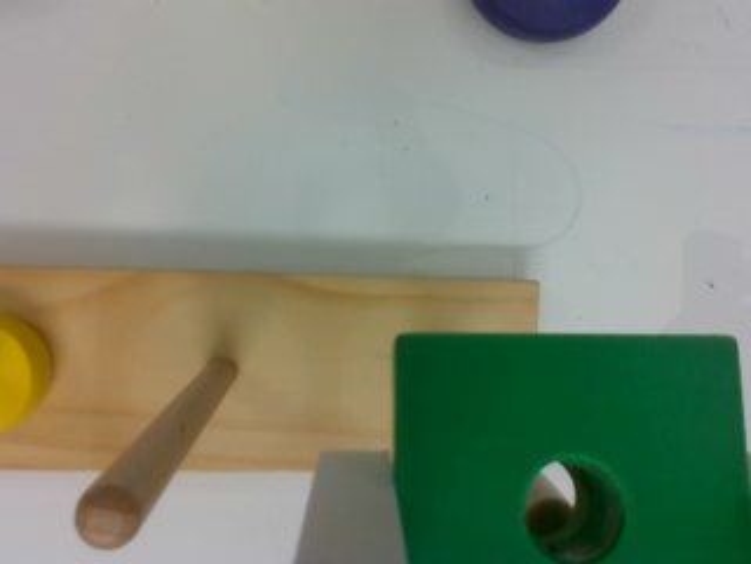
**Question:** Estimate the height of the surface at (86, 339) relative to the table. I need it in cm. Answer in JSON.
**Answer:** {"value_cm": 2.0}

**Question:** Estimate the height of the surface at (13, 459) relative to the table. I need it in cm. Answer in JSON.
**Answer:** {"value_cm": 1.9}

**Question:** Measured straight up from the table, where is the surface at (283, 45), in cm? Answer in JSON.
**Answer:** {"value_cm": 0.0}

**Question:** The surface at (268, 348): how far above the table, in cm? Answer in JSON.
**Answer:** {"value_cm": 2.0}

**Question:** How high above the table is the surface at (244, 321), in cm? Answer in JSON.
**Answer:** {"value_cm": 2.0}

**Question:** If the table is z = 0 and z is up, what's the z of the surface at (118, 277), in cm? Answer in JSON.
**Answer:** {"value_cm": 2.0}

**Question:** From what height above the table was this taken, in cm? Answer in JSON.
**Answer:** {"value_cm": 33.2}

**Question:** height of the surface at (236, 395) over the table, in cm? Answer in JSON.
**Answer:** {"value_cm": 1.9}

